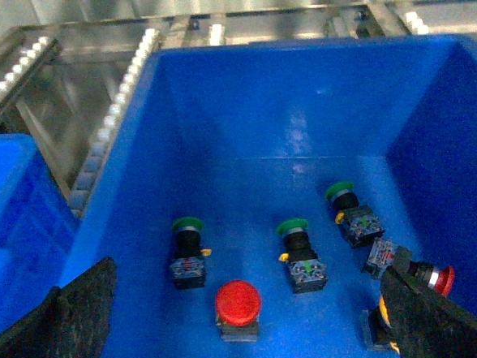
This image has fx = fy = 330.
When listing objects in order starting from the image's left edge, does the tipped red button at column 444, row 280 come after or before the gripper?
After.
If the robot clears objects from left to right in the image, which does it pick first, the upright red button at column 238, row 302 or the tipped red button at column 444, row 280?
The upright red button.
